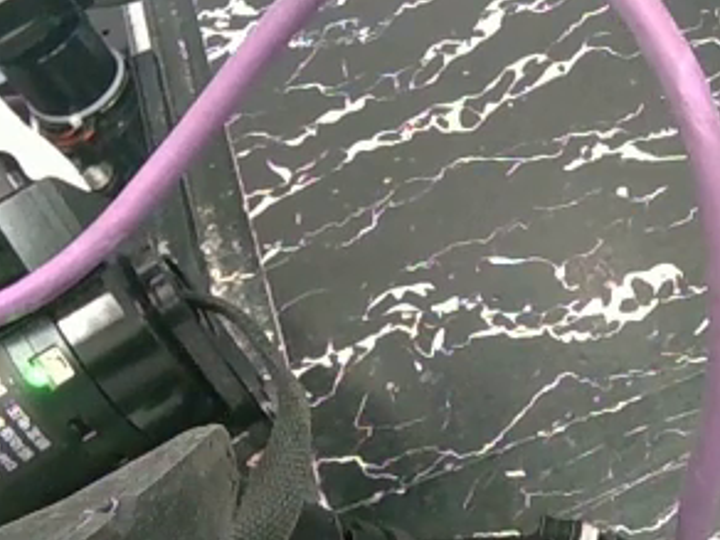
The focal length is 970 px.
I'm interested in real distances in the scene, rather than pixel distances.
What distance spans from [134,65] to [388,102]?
0.185 m

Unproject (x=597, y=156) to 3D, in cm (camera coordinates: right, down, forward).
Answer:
(13.0, -6.2, 51.8)

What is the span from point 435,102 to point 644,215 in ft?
0.493

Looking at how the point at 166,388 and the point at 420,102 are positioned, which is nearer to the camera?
the point at 166,388

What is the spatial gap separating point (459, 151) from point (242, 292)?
145 millimetres

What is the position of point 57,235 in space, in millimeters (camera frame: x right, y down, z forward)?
(-65, -7, 224)

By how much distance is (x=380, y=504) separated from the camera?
1.479ft

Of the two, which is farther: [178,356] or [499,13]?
[499,13]

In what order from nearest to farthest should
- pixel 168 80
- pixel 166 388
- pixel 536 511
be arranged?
pixel 166 388
pixel 536 511
pixel 168 80

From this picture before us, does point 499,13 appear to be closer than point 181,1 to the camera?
Yes

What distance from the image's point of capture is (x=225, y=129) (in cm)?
62.1

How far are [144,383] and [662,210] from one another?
1.116ft

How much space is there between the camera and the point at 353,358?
19.61 inches

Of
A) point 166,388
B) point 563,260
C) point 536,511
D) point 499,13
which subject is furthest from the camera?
point 499,13

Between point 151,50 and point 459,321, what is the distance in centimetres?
31.1

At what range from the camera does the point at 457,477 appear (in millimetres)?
446

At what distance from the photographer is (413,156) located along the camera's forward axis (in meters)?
0.558

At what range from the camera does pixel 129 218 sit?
229mm

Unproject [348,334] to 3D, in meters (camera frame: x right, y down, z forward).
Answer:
(-0.005, 0.034, 0.507)

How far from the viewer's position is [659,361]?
0.444 m

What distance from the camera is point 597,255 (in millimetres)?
485

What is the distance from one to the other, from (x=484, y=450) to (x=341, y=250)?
0.146 meters

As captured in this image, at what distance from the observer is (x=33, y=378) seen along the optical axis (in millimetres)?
217
